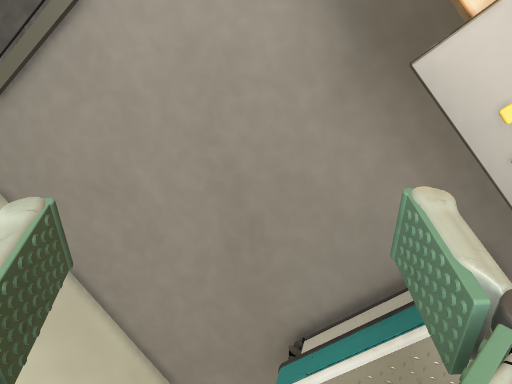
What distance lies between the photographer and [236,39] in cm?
104.5

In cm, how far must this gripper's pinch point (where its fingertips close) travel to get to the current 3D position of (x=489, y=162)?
20.5

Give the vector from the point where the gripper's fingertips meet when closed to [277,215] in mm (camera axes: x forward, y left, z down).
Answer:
(1043, -62, 50)

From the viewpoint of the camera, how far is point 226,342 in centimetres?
137.8

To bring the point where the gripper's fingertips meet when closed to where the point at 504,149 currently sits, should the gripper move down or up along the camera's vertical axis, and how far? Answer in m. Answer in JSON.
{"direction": "up", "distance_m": 0.035}

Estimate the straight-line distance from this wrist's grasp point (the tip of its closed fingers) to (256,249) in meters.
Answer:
1.11

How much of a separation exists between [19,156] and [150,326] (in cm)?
63.7

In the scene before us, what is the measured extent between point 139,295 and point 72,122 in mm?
544

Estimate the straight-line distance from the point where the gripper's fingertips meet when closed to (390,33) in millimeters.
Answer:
933

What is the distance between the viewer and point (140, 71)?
44.66 inches

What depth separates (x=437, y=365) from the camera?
3.076ft

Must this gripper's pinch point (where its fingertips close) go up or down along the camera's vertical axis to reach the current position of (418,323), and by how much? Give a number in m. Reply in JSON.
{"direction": "down", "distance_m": 0.259}

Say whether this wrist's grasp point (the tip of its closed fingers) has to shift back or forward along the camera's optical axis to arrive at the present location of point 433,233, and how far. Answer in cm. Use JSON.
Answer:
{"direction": "back", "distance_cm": 2.3}

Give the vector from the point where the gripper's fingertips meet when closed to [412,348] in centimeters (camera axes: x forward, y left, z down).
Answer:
(80.3, -32.5, 30.8)

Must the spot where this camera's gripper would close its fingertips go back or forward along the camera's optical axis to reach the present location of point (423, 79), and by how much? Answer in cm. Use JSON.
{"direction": "forward", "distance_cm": 13.3}

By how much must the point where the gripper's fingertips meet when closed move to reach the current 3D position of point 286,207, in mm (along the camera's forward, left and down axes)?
(1028, -84, 29)

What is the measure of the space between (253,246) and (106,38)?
2.098ft

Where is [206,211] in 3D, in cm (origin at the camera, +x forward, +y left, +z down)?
(123.0, 13.2, 5.2)

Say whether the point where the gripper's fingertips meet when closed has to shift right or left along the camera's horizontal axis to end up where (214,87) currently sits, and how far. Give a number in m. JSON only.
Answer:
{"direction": "left", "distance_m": 0.092}

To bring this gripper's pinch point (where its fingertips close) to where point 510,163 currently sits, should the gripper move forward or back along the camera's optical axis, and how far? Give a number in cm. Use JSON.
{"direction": "forward", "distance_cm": 13.7}
